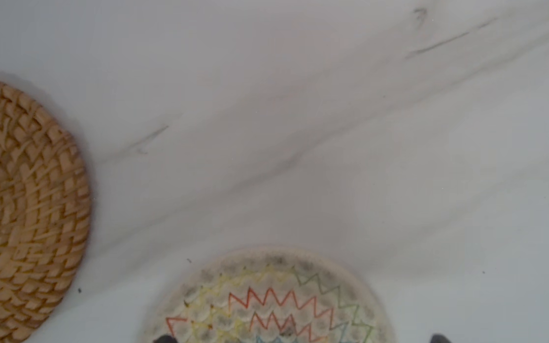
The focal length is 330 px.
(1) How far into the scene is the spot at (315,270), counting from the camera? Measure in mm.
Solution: about 133 millimetres
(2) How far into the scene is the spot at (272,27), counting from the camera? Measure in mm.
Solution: about 142 millimetres
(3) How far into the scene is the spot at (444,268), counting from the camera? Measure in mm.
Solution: about 129 millimetres
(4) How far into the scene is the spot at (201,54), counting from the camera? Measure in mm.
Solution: about 143 millimetres
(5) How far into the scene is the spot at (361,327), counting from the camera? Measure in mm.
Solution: about 130 millimetres
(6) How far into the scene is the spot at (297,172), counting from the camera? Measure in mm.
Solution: about 137 millimetres
